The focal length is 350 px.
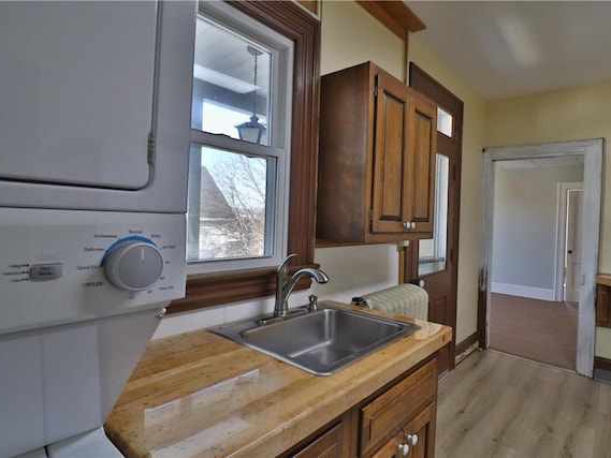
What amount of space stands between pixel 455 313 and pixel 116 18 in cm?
329

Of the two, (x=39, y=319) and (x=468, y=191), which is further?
(x=468, y=191)

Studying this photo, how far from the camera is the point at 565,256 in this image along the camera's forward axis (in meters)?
5.67

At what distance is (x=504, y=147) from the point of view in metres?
3.46

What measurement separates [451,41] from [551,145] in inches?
61.5

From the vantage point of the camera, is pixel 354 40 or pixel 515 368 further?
pixel 515 368

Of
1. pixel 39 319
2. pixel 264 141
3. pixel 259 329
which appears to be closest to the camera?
pixel 39 319

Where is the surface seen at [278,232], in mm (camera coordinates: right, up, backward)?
(-115, -14, -1532)

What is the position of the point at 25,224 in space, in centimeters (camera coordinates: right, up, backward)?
(-32, 0, -41)

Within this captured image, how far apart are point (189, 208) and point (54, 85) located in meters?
0.85

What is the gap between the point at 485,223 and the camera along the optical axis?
356 cm

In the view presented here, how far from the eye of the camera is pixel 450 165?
115 inches

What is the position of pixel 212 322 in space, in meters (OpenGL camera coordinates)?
(-0.33, -0.34, -1.28)

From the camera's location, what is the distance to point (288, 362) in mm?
953

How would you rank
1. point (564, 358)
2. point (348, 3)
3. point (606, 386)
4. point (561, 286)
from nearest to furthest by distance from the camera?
point (348, 3) < point (606, 386) < point (564, 358) < point (561, 286)

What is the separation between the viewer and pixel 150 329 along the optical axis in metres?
0.54

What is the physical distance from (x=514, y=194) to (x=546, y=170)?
606 millimetres

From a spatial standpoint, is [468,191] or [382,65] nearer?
[382,65]

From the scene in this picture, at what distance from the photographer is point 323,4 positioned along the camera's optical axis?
5.49 ft

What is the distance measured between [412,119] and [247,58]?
2.70 feet

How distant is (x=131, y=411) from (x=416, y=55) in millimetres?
2624

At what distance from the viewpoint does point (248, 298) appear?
1.40 m

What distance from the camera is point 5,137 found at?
393mm
